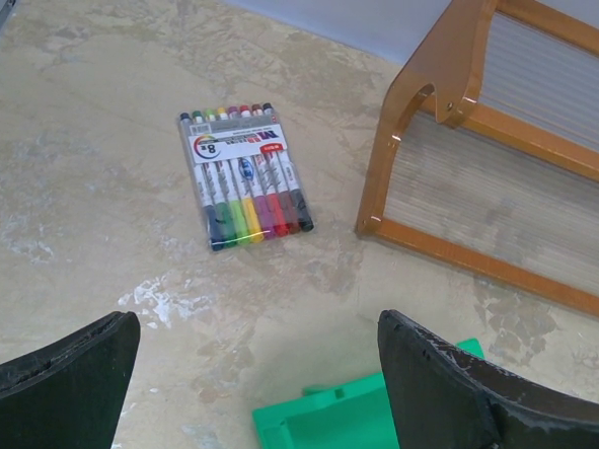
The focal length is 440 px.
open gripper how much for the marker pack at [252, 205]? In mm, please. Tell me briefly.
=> Something like 97 mm.
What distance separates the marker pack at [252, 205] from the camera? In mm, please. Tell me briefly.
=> The depth is 406 mm.
